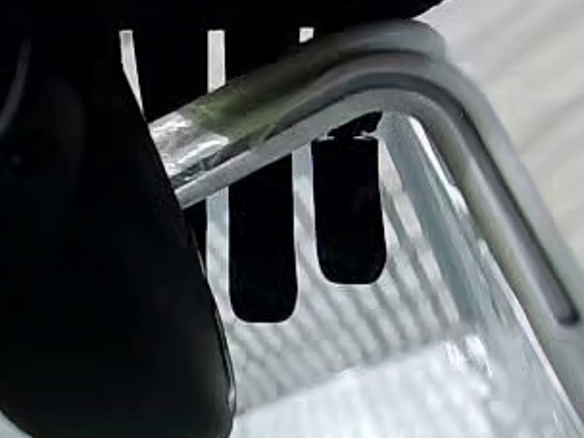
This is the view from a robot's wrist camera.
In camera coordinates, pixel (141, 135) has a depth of 6.2 cm.
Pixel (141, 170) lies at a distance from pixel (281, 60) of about 3.7 cm.
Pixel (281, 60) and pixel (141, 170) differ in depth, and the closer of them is pixel (141, 170).
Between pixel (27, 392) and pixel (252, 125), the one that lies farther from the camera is pixel (252, 125).
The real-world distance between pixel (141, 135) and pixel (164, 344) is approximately 2.6 cm.
